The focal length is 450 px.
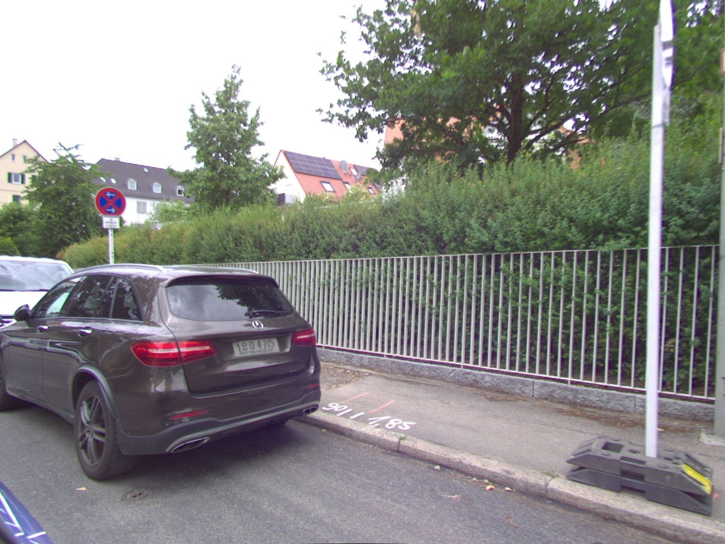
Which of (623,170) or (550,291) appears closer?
(623,170)

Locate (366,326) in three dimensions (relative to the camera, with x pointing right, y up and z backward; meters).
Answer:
(0.07, -0.88, -7.51)

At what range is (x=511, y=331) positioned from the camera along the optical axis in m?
5.62

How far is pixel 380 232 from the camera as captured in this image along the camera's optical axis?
6.98 metres

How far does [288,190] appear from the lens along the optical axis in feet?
147

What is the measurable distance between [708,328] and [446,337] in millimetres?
3111

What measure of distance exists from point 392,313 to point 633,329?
3132 millimetres

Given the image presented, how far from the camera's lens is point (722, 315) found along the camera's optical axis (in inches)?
166

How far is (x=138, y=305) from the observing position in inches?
132

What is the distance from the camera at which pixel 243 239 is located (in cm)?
930

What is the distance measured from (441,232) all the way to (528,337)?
174 cm

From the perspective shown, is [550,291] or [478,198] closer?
[550,291]

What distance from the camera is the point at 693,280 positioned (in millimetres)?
4421

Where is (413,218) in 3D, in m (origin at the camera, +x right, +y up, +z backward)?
(0.75, 0.76, -6.63)

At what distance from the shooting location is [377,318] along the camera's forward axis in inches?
280

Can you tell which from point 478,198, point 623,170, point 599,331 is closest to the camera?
point 623,170

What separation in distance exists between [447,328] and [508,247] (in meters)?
1.63

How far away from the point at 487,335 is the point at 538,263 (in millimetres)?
1170

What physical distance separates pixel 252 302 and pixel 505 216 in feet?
10.7

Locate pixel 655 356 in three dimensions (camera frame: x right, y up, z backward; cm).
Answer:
(314, -88, -488)

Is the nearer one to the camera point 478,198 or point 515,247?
point 515,247

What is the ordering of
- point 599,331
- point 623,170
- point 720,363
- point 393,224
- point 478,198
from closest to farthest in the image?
1. point 720,363
2. point 623,170
3. point 599,331
4. point 478,198
5. point 393,224

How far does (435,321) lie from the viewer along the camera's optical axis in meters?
6.55
